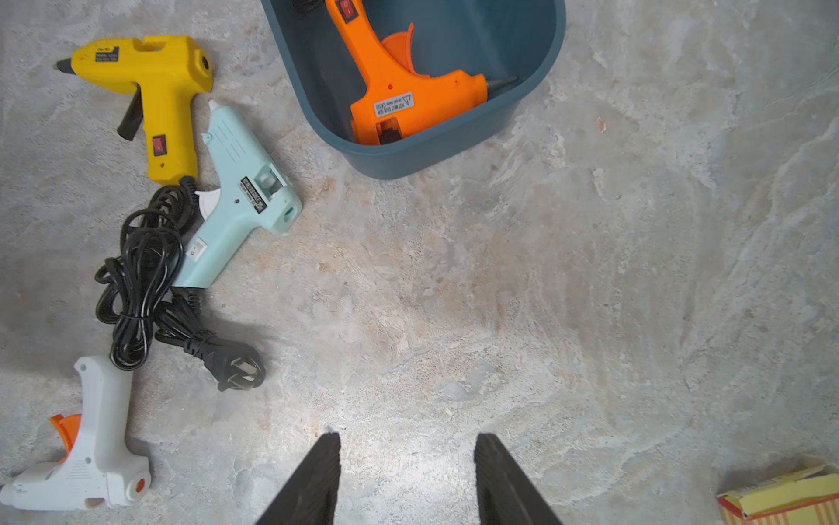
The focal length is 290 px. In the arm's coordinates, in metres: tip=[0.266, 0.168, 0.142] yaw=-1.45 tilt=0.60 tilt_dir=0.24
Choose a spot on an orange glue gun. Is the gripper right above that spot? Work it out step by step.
Orange glue gun: pixel (398, 90)
Where the gripper would land: (422, 372)
Gap right in the image ≈ -0.017 m
Gap up in the image ≈ 0.192 m
Image right, in the arm's axes = (cos(yaw), sin(yaw)) = (cos(-1.45), sin(-1.45)) = (0.121, -0.993)
Image up, in the arm's axes = (-sin(yaw), cos(yaw)) = (0.993, 0.121)
Move = gap right × image right + gap up × image up = -0.017 × (0.121, -0.993) + 0.192 × (0.993, 0.121) = (0.189, 0.040) m
Goal = tip + move = (0.266, 0.168) + (0.189, 0.040) = (0.455, 0.208) m
Distance to move = √(0.189² + 0.040²) = 0.193 m
Lined up (within 0.02 m)? 0.193 ≥ 0.02, so no
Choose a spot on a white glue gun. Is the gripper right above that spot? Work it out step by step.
White glue gun: pixel (101, 432)
Where the gripper would land: (422, 372)
Gap right in the image ≈ -0.246 m
Gap up in the image ≈ -0.044 m
Image right, in the arm's axes = (cos(yaw), sin(yaw)) = (cos(-1.45), sin(-1.45)) = (0.121, -0.993)
Image up, in the arm's axes = (-sin(yaw), cos(yaw)) = (0.993, 0.121)
Move = gap right × image right + gap up × image up = -0.246 × (0.121, -0.993) + (-0.044) × (0.993, 0.121) = (-0.073, 0.239) m
Goal = tip + move = (0.266, 0.168) + (-0.073, 0.239) = (0.193, 0.407) m
Distance to move = √((-0.073)² + 0.239²) = 0.250 m
Lined up (within 0.02 m)? 0.250 ≥ 0.02, so no
